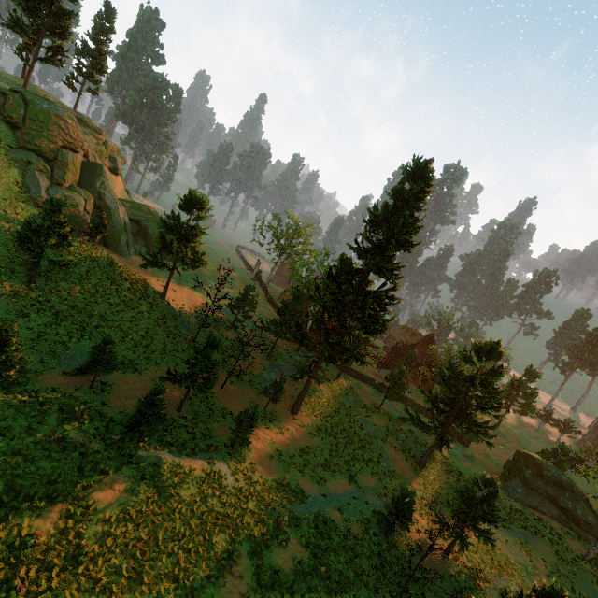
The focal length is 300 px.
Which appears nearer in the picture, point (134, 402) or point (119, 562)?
point (119, 562)

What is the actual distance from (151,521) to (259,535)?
18.1 ft

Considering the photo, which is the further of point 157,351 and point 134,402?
point 157,351

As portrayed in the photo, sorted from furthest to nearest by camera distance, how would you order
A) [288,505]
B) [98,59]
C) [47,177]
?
[98,59], [47,177], [288,505]

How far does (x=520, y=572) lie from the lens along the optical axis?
20.0 metres

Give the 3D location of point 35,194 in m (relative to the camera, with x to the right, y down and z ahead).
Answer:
(-24.36, -9.61, 27.59)

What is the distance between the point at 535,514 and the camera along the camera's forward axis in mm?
26609

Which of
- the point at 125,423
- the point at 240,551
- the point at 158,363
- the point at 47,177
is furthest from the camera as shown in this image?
the point at 47,177

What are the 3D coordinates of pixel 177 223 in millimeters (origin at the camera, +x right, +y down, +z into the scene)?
(-11647, -7240, 28781)

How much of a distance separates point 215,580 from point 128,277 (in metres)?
26.8

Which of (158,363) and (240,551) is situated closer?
(240,551)

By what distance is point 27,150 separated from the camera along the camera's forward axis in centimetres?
2772

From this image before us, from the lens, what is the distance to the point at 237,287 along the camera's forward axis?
56.2 m

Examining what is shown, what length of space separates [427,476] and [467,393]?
28.5ft

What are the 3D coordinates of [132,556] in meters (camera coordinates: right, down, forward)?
(-6.18, 9.53, 11.07)

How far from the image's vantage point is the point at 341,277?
24422 mm

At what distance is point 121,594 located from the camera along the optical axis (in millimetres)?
9992

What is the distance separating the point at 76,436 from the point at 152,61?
9711 centimetres

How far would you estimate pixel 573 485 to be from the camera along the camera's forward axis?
91.3 ft

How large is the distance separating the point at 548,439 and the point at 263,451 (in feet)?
194

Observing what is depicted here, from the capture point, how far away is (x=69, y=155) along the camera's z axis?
29656mm

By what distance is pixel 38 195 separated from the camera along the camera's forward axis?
27.8 m

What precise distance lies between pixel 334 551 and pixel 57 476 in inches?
557
